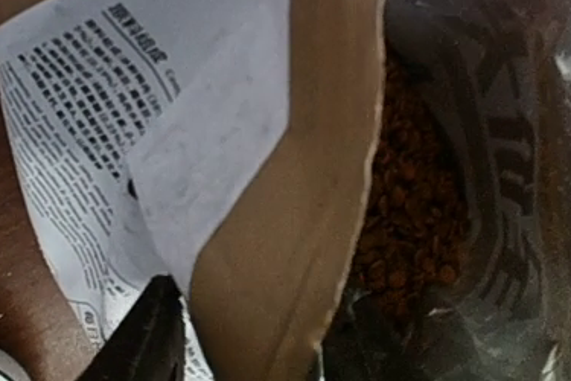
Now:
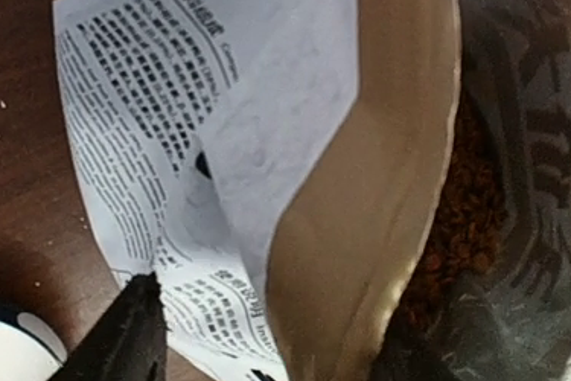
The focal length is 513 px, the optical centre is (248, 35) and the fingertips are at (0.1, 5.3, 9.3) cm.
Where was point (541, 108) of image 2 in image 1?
[501, 115]
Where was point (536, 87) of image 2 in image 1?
[495, 94]
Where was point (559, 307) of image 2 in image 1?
[529, 315]
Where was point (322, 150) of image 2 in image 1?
[245, 184]
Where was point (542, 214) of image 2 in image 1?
[508, 221]
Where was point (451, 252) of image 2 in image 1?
[416, 267]
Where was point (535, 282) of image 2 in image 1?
[503, 292]
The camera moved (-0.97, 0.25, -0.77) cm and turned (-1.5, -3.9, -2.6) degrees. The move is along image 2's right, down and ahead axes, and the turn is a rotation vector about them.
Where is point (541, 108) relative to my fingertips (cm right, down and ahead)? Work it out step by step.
Match in image 1: (501, 115)
Lens distortion: too large to triangulate
Depth by eye ≈ 18.2 cm
Right of the camera ≈ 11.8 cm
Down from the camera ≈ 3.0 cm
Offset = (right, down, depth) − fingertips = (11.8, 3.0, 18.2) − (0.1, 5.3, 9.3) = (11.7, -2.3, 8.9) cm
Between the fingers? no
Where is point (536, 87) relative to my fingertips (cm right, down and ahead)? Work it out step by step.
Match in image 1: (495, 94)
Lens distortion: too large to triangulate
Depth by eye ≈ 18.4 cm
Right of the camera ≈ 11.6 cm
Down from the camera ≈ 2.1 cm
Offset = (right, down, depth) − fingertips = (11.6, 2.1, 18.4) − (0.1, 5.3, 9.3) = (11.5, -3.2, 9.1) cm
Between the fingers? no
